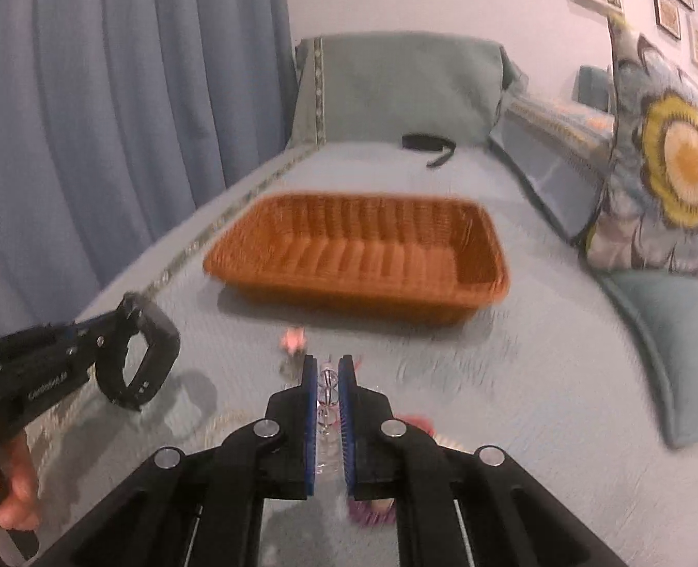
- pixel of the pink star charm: (294, 340)
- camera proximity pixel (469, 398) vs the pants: not visible
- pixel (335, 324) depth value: 30.6 cm
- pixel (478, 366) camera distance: 25.6 cm
